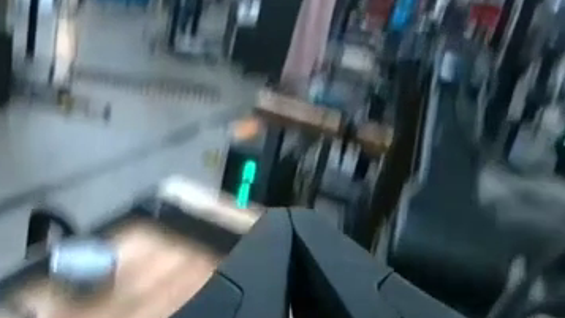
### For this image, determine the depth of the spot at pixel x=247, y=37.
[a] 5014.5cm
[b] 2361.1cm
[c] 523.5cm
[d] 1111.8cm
c

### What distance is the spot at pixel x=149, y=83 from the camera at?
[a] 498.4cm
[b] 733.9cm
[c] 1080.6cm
a

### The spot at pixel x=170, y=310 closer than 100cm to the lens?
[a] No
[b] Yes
b

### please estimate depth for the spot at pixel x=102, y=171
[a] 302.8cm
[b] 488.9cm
a

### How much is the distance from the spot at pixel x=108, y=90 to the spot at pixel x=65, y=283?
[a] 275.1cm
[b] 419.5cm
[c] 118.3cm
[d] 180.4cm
b

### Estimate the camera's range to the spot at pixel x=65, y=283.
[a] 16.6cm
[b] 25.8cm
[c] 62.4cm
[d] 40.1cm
c

